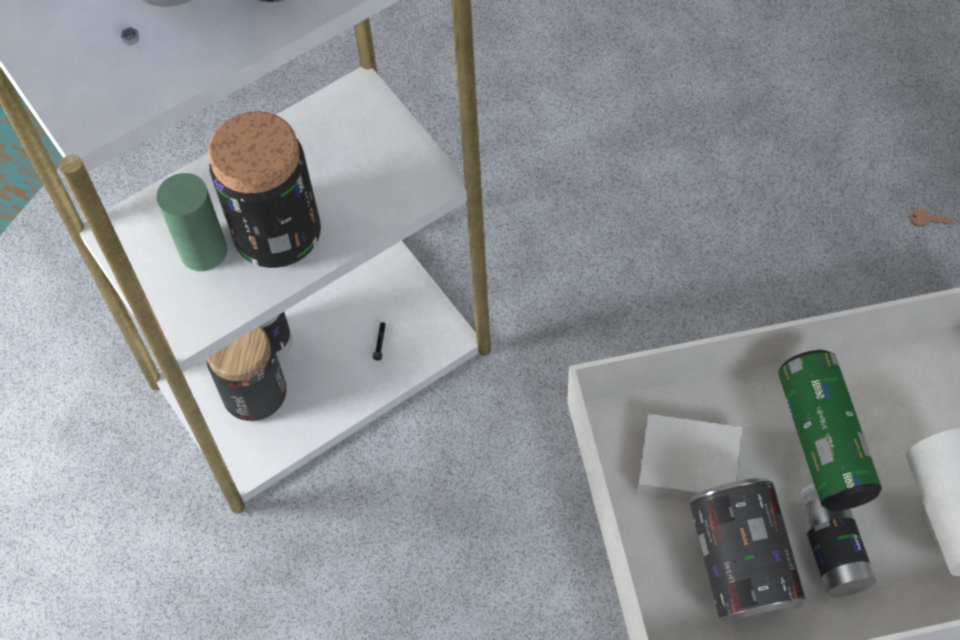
What is the depth value of the nut at (130, 32)?
89 cm
What is the depth value of the box at (687, 457)?
130 cm
What is the depth value of the jar at (264, 189)?
103 cm
What is the depth value of the can at (746, 550)?
120 cm
What is the depth value of pixel (903, 460)?
132 cm
